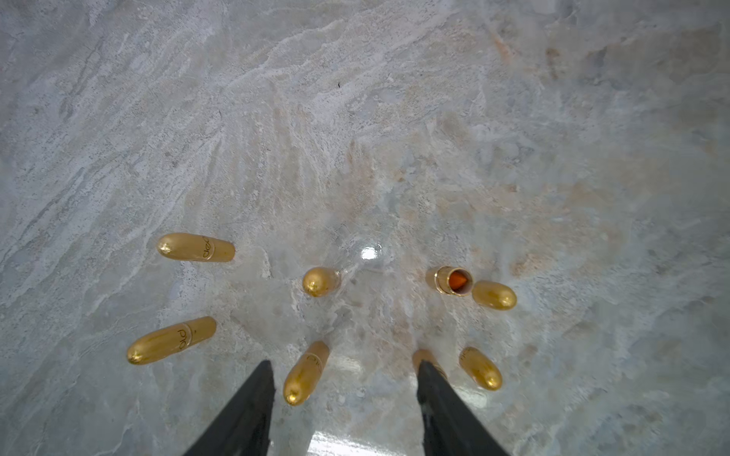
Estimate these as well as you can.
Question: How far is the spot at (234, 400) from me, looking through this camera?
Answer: roughly 7.5 cm

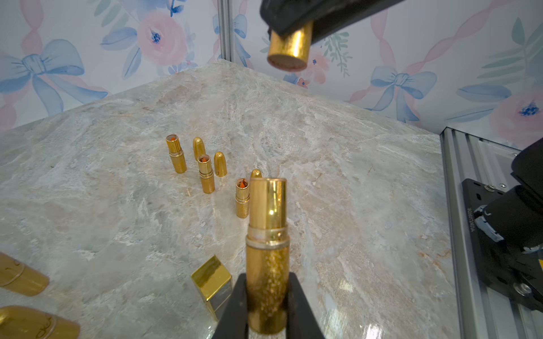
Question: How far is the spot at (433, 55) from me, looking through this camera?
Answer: roughly 43.0 cm

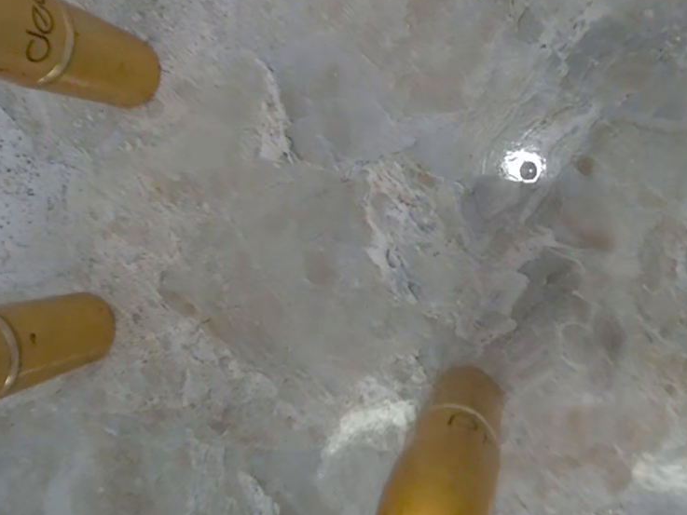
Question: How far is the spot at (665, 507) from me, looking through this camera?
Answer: roughly 14.5 cm

